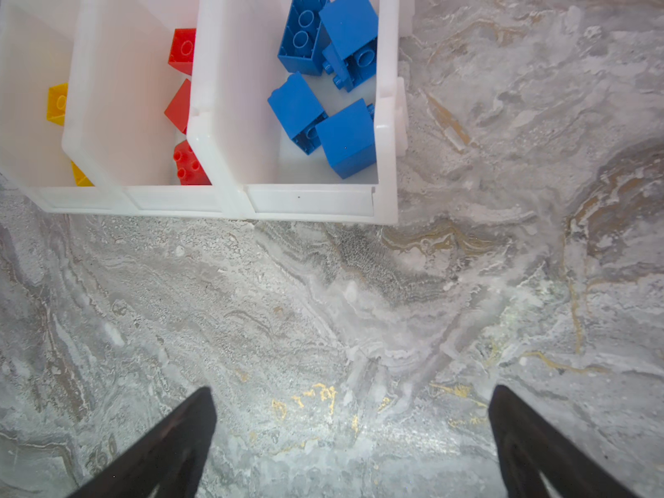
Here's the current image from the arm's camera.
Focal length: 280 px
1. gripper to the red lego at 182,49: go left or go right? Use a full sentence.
Relative to the end effector, the red lego at 182,49 falls on the left.
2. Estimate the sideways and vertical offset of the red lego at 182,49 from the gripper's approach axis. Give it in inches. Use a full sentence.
To line the gripper up with the red lego at 182,49 in its own frame, it should move 5.9 inches left and 4.8 inches up.
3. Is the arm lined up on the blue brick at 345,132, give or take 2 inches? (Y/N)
N
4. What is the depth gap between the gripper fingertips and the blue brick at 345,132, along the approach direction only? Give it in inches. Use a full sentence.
The approach depth from the fingertips to the blue brick at 345,132 is about 5.6 inches.
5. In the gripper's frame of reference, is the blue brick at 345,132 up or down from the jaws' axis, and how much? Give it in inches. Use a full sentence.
The gripper's vertical error to the blue brick at 345,132, expressed in its own frame, is 2.5 inches up.
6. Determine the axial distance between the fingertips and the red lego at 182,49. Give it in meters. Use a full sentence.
The fingertips would come level with the red lego at 182,49 after a forward move of 0.244 meters.
